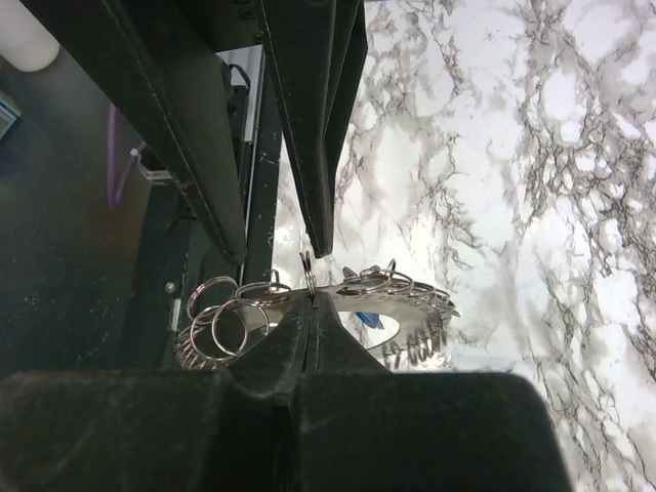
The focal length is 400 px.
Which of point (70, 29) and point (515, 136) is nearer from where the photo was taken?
point (70, 29)

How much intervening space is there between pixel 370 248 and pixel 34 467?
42.4 cm

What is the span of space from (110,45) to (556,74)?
0.564 metres

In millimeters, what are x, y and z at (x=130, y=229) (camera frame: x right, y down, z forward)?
(-244, -23, 489)

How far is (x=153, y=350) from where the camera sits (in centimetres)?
43.0

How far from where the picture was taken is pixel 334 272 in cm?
44.2

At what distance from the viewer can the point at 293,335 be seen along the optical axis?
0.100 metres

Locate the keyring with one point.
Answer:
(408, 301)

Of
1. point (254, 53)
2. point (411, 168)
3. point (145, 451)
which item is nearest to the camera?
point (145, 451)

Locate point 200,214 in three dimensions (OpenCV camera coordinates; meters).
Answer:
(-0.040, -0.010, 0.123)

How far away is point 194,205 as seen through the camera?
0.121m

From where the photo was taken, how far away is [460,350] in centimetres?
39.8

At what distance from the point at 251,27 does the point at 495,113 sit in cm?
43.7

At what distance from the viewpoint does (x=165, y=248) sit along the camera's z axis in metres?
0.473

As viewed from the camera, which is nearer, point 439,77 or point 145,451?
point 145,451

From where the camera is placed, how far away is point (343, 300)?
17.0cm

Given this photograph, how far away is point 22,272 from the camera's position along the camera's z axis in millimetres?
483

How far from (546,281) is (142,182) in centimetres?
48.8
